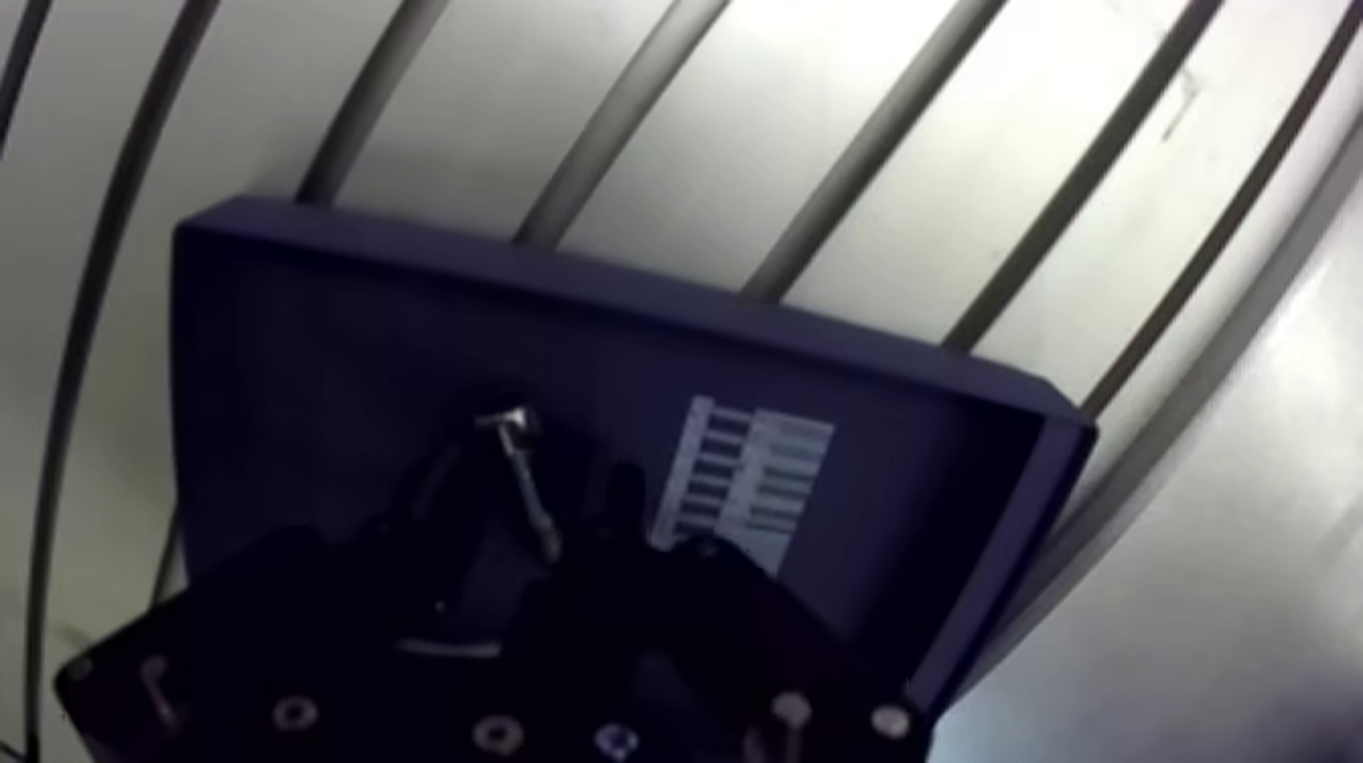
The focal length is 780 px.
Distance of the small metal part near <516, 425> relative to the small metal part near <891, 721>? 0.106 meters
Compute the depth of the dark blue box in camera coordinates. 0.196 meters
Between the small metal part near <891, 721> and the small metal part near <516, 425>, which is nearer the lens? the small metal part near <891, 721>
